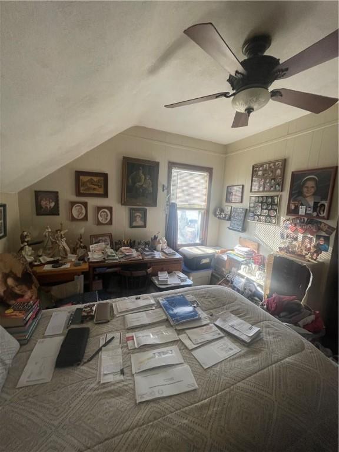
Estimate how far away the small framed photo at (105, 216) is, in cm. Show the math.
Edges: (104, 206), (104, 226)
True size across the view ≈ 30.4 cm
Apparent size = 226 − 206 = 20 px
Focal length ≈ 170 px
Distance from the camera = focal length × true size ÷ apparent size = 170 × 30.4 ÷ 20 = 258.4 cm
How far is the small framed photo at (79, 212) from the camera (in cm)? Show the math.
Edges: (78, 201), (78, 221)
True size across the view ≈ 29.5 cm
Apparent size = 221 − 201 = 20 px
Distance from the camera = focal length × true size ÷ apparent size = 170 × 29.5 ÷ 20 = 250.8 cm
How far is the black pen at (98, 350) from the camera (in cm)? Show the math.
Edges: (82, 365), (114, 336)
True size across the view ≈ 23.7 cm
Apparent size = √((114 − 82)² + (365 − 336)²) = 43 px
Distance from the camera = focal length × true size ÷ apparent size = 170 × 23.7 ÷ 43 = 93.7 cm
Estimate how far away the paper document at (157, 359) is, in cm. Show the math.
Edges: (131, 364), (181, 354)
True size across the view ≈ 26.7 cm
Apparent size = √((181 − 131)² + (364 − 354)²) = 51 px
Distance from the camera = focal length × true size ÷ apparent size = 170 × 26.7 ÷ 51 = 89.0 cm
